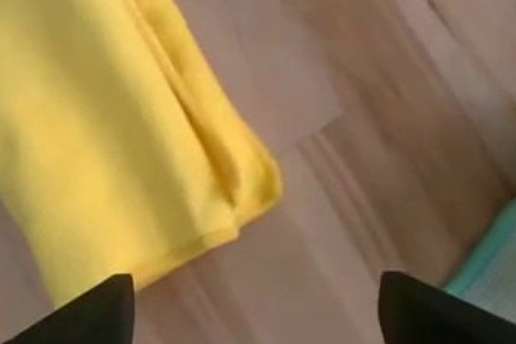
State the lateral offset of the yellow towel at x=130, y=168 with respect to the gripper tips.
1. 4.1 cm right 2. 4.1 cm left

2.

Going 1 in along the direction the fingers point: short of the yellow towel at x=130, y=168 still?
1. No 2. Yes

2.

